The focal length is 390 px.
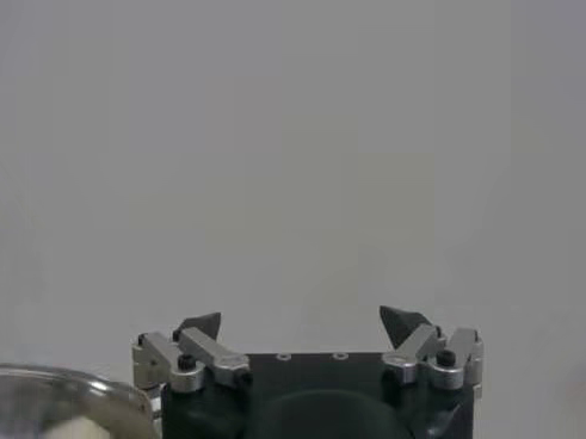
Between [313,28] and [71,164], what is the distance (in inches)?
20.68

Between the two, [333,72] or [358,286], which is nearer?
[358,286]

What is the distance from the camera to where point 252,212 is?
0.630 m

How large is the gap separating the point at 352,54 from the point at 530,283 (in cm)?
42.2

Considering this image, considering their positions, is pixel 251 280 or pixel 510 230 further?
pixel 251 280

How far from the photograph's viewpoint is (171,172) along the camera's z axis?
0.691 metres

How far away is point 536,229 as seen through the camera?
1.685 ft

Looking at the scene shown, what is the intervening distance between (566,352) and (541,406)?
0.237 feet

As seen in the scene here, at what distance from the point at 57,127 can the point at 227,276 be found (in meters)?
0.497

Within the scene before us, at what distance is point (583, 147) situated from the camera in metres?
0.517

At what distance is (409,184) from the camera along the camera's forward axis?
1.865 feet

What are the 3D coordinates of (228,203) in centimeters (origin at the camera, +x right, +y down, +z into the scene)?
(-10.6, -2.6, 64.6)

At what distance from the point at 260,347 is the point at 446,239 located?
0.310 metres

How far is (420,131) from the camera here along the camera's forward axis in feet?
1.896

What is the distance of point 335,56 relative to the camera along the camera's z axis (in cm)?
63.8

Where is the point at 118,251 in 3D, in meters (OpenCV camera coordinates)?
(-0.310, 0.056, 0.690)

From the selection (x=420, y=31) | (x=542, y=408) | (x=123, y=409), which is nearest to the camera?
(x=123, y=409)

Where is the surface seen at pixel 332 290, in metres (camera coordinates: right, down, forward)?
(0.056, 0.103, 0.570)

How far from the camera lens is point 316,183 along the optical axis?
0.608m

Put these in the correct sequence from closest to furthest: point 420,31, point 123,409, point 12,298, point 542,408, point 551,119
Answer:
point 123,409 < point 542,408 < point 551,119 < point 420,31 < point 12,298

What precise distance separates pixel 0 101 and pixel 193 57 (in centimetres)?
48.7

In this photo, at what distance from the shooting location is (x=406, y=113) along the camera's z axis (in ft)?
1.930

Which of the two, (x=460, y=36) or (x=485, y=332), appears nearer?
(x=485, y=332)
